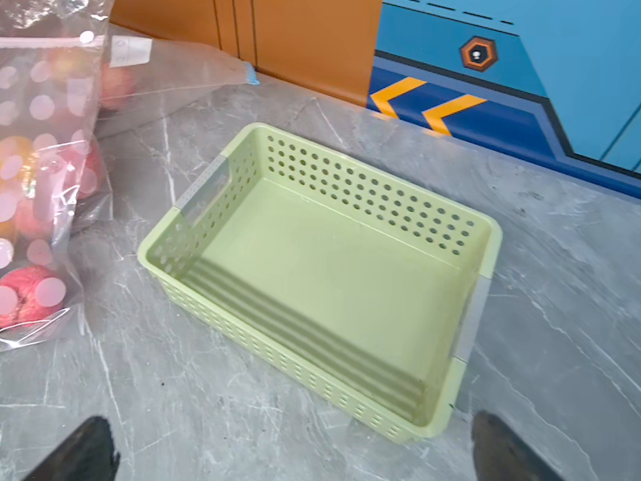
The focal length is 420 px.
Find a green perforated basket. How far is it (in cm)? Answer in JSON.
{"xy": [334, 265], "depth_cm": 47.1}
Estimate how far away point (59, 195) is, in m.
0.46
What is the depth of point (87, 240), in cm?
50.4
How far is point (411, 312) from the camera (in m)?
0.44
